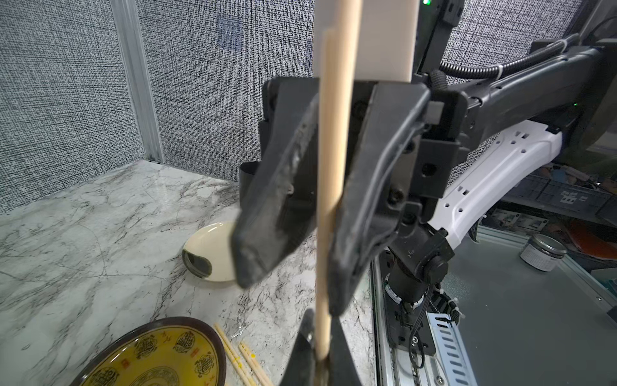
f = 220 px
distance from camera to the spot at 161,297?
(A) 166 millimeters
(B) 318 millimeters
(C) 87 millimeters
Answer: (B)
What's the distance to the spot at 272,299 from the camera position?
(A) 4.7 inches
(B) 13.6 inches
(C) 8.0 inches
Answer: (B)
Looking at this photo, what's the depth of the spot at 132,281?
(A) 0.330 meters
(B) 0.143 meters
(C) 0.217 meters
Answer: (A)
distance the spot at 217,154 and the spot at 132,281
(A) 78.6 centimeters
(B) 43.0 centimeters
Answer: (B)
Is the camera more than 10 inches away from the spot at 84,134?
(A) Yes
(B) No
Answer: (A)
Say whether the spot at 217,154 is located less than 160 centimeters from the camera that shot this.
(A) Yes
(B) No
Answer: (A)
